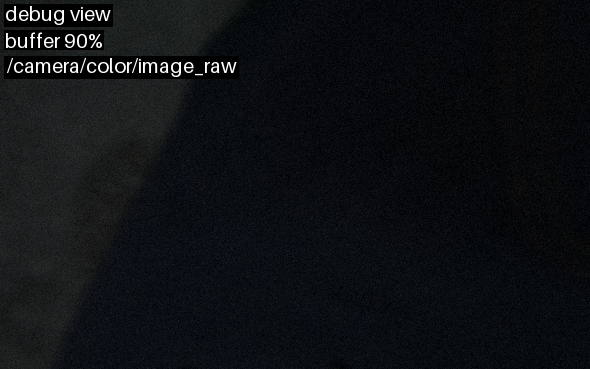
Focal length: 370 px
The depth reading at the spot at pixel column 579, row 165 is twelve centimetres.
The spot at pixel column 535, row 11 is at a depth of twelve centimetres.
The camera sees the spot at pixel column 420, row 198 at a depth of thirteen centimetres.
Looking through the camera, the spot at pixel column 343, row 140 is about fourteen centimetres away.
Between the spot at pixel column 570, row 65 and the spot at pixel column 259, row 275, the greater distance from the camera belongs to the spot at pixel column 259, row 275.
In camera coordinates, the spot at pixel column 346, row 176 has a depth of fourteen centimetres.
